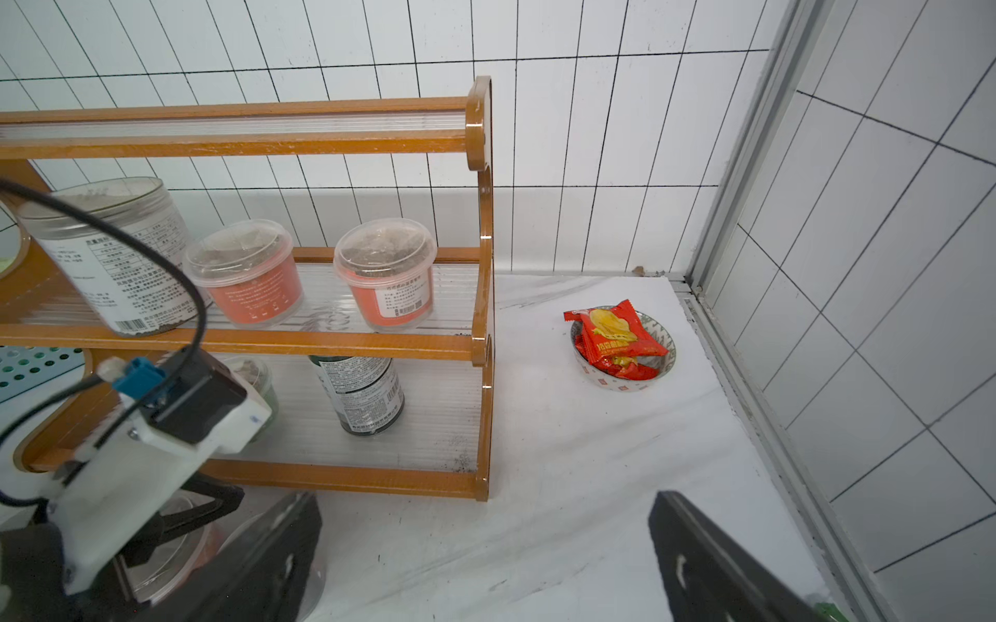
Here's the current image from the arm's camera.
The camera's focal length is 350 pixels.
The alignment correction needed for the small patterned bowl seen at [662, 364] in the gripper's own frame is 7.9in right and 5.5in down.
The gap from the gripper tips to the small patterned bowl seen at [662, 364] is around 14.3in.
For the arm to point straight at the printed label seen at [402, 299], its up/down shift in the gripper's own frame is 1.0in down.
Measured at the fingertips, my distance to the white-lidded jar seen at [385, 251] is 8.3in.
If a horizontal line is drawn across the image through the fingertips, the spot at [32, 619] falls below it.
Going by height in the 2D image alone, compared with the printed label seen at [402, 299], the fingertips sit lower.
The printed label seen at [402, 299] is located 7.7in from the end effector's fingertips.
